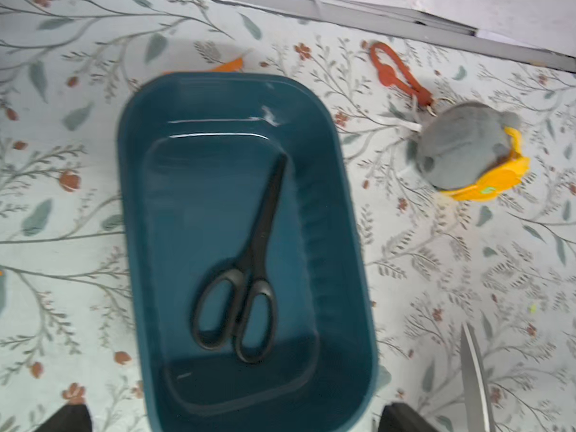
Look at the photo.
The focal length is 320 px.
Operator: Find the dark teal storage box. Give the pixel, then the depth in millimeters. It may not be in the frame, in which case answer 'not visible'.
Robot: (348, 252), 255 mm
